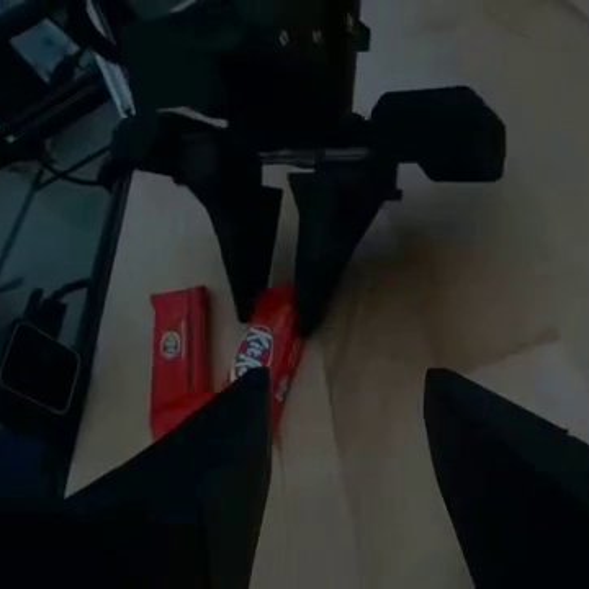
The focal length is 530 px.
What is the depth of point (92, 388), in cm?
30.1
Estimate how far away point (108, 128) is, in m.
0.551
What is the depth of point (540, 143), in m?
0.254
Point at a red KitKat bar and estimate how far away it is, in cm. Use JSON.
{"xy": [272, 344], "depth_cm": 24.2}
